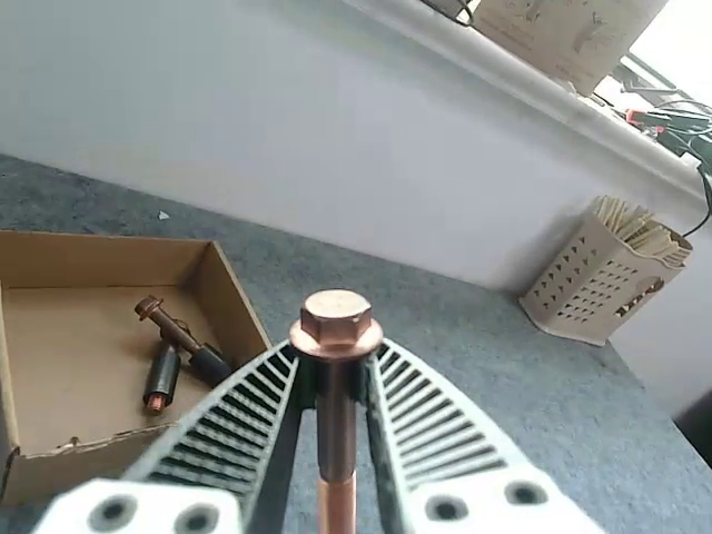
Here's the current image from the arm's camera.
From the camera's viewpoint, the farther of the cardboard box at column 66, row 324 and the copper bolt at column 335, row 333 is the cardboard box.
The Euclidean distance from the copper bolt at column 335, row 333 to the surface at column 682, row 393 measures 1108 millimeters.
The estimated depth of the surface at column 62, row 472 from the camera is 237 millimeters.
